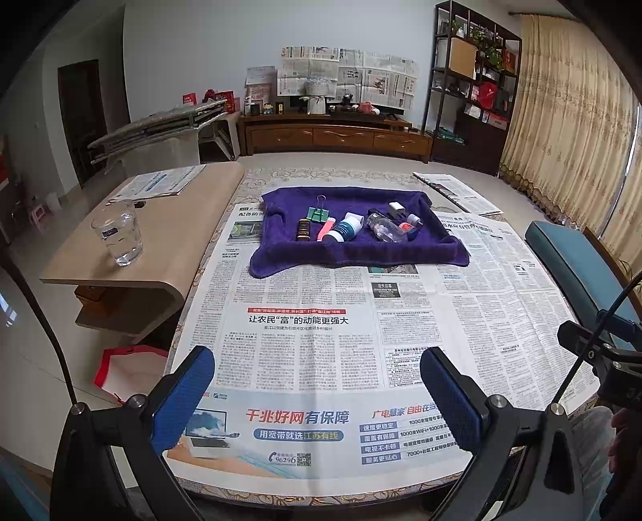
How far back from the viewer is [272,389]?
0.26m

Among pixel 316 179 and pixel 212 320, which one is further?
pixel 316 179

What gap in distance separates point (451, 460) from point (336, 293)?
0.905ft

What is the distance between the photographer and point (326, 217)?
1.549 feet

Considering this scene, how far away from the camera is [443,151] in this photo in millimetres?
2086

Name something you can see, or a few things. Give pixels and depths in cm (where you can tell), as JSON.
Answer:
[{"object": "green binder clip", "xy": [316, 215], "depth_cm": 47.6}, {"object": "purple towel", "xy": [353, 253], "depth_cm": 38.6}, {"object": "clear bottle", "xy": [383, 229]}, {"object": "teal-and-white tube", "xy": [347, 231], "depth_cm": 41.1}, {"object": "white charger", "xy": [397, 209], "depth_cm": 48.6}]

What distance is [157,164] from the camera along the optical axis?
4.010 ft

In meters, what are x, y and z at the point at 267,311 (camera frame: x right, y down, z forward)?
(-0.069, 0.044, 0.331)

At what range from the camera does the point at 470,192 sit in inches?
26.78

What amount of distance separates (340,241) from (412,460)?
0.33m

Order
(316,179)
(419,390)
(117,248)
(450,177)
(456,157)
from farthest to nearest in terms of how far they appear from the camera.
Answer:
1. (456,157)
2. (450,177)
3. (316,179)
4. (117,248)
5. (419,390)

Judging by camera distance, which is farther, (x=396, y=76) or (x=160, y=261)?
(x=396, y=76)

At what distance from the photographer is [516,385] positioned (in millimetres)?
243

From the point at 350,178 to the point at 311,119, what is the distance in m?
1.66

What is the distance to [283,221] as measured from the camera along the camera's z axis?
0.45 m

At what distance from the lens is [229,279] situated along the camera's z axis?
1.216 feet

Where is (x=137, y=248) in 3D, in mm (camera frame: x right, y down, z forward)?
(-300, -52, 331)

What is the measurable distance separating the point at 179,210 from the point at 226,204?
12.0 cm
